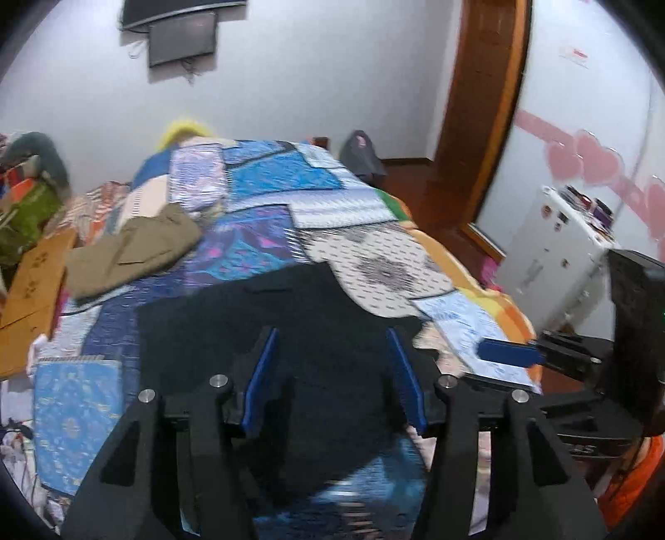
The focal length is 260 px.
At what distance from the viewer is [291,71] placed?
124.9cm

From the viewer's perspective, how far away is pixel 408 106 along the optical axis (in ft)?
5.873

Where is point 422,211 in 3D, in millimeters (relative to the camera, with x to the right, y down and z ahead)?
(615, -394, 1664)

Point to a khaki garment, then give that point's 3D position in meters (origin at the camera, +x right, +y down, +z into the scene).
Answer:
[133, 253], at (-0.388, -0.028, 0.381)

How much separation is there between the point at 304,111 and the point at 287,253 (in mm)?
1505

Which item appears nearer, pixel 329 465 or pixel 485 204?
pixel 329 465

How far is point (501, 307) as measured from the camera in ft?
1.204

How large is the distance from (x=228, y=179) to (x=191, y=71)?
1079 mm

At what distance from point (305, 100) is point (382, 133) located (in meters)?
0.753

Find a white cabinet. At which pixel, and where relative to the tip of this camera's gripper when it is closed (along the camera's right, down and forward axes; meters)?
(552, 258), offset (0.790, -0.071, 0.538)

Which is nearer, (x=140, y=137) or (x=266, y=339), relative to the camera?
(x=266, y=339)

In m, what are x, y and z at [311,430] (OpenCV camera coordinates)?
(-0.017, 0.119, 0.160)

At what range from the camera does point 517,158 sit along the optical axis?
0.974 metres

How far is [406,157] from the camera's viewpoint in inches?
86.29

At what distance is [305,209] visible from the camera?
1.634ft

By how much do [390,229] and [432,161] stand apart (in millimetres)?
2154

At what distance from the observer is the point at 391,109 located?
1.755m

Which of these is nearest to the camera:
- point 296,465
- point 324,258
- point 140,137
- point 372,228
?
point 296,465

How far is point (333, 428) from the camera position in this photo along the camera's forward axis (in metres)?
0.163
